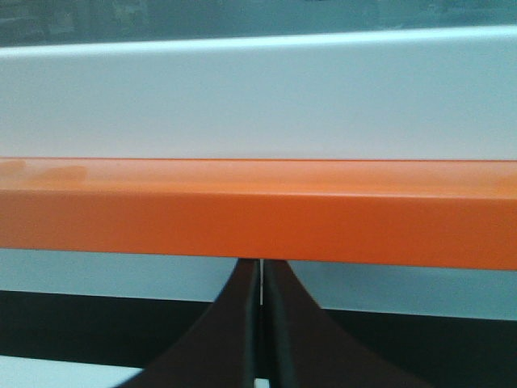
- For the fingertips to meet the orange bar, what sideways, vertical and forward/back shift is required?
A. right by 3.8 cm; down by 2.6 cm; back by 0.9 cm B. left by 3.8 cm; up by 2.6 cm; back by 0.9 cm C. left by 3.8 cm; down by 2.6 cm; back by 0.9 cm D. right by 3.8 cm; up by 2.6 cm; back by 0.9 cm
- D
